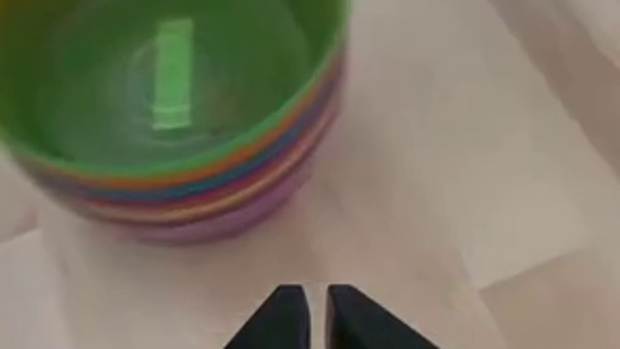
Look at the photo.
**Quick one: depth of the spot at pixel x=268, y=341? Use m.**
Close to 0.082m.

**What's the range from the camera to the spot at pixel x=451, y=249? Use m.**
0.243m, roughly.

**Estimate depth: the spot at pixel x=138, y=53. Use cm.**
Close to 23.3cm.

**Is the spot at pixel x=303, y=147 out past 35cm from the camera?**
No.

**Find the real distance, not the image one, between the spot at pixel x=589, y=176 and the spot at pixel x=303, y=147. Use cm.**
~11.6cm

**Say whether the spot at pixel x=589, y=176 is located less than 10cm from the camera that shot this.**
No.

